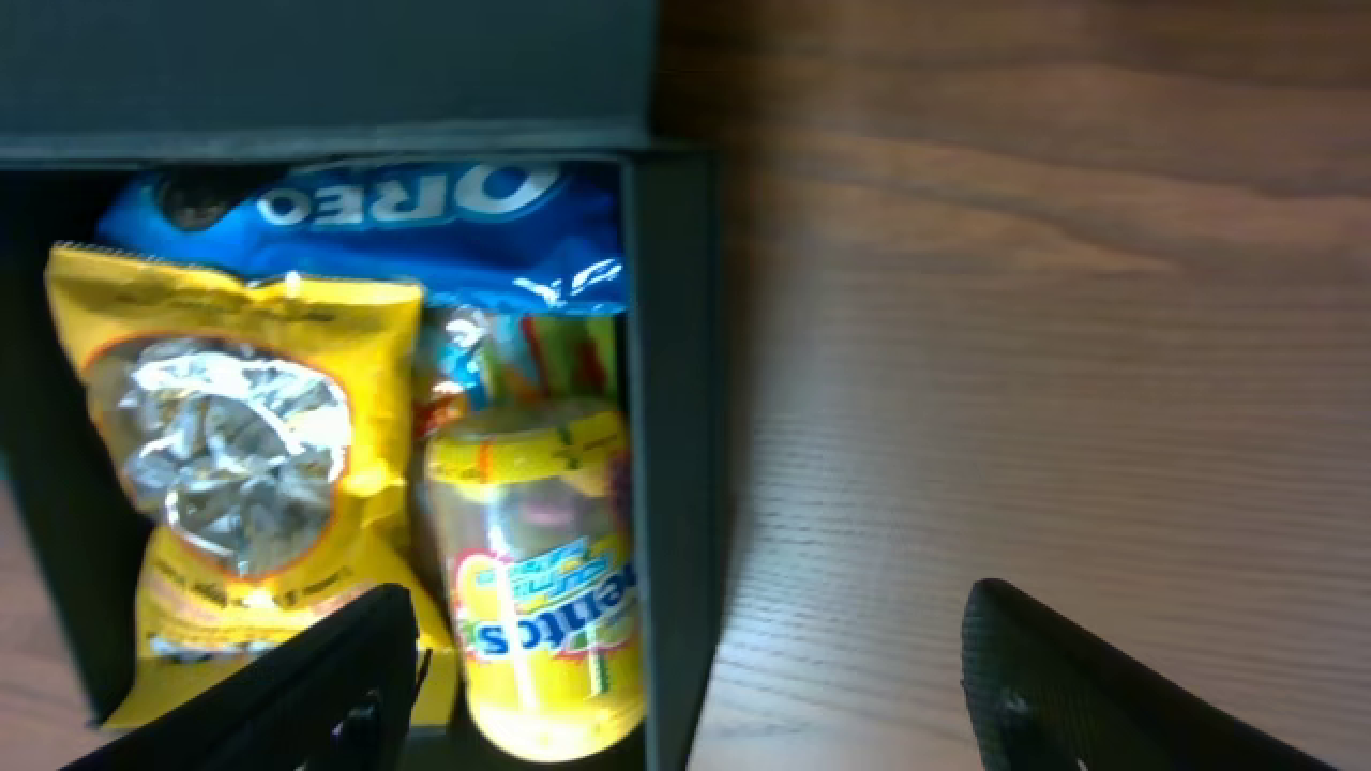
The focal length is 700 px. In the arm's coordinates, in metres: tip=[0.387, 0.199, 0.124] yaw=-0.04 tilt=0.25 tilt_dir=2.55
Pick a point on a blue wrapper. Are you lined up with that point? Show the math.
Blue wrapper: at (498, 232)
Spot straight below the gripper: (772, 368)
Error right in the picture: about -0.070 m
Error up in the picture: about 0.045 m
Picture right, in the arm's axes = (cos(yaw), sin(yaw)) = (cos(-0.04), sin(-0.04)) = (0.999, -0.040)
Picture up, in the arm's axes = (-sin(yaw), cos(yaw)) = (0.040, 0.999)
Move = error right * picture right + error up * picture up = -0.070 * (0.999, -0.040) + 0.045 * (0.040, 0.999) = (-0.068, 0.048) m
Target = tip + move = (0.387, 0.199) + (-0.068, 0.048) = (0.319, 0.247) m
Distance to move = sqrt((-0.068)^2 + 0.048^2) = 0.083 m
Lined up (within 0.02 m)? 0.083 >= 0.02, so no
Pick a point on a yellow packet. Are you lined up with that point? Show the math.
Yellow packet: at (245, 378)
Spot straight below the gripper: (772, 368)
Error right in the picture: about -0.146 m
Error up in the picture: about 0.004 m
Picture right, in the arm's axes = (cos(yaw), sin(yaw)) = (cos(-0.04), sin(-0.04)) = (0.999, -0.040)
Picture up, in the arm's axes = (-sin(yaw), cos(yaw)) = (0.040, 0.999)
Move = error right * picture right + error up * picture up = -0.146 * (0.999, -0.040) + 0.004 * (0.040, 0.999) = (-0.146, 0.010) m
Target = tip + move = (0.387, 0.199) + (-0.146, 0.010) = (0.241, 0.209) m
Distance to move = sqrt((-0.146)^2 + 0.010^2) = 0.146 m
Lined up (within 0.02 m)? 0.146 >= 0.02, so no
